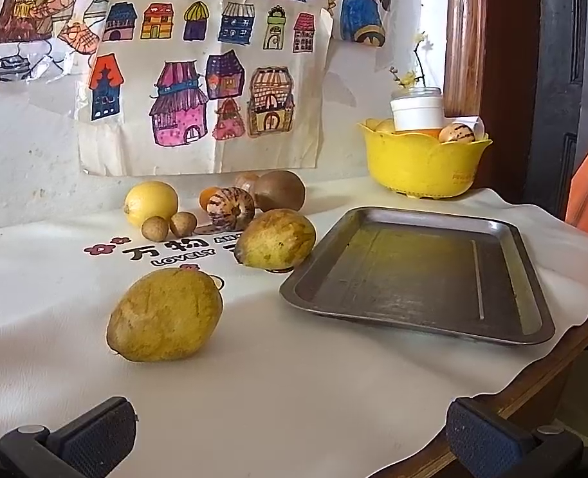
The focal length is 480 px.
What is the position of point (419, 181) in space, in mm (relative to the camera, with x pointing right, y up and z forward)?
(183, 86, 690)

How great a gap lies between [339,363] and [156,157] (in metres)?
0.416

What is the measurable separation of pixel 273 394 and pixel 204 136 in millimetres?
452

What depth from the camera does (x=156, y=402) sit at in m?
0.245

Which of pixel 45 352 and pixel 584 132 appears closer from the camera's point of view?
pixel 45 352

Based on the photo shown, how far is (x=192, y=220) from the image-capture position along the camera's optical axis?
0.503 meters

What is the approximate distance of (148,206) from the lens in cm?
49.7

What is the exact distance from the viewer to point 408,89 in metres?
0.708

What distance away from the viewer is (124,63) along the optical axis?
1.785ft

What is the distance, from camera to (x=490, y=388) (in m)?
0.266

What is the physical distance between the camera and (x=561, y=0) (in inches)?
30.59

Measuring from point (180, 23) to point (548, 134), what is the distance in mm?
733

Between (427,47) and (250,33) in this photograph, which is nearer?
(250,33)

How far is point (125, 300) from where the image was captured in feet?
0.881

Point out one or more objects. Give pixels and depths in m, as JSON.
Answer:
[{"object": "empty metal tray", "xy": [420, 275], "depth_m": 0.436}, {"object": "yellow bowl", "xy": [420, 163], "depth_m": 0.671}, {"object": "lemon", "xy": [152, 203], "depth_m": 0.498}, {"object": "brown kiwi", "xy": [280, 191], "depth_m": 0.570}, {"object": "striped fruit", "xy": [230, 206], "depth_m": 0.513}]

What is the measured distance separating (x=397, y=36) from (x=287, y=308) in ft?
2.080

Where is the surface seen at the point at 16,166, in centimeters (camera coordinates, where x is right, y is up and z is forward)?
(-33.0, 9.3, 50.4)

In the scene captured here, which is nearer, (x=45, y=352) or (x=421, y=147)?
(x=45, y=352)
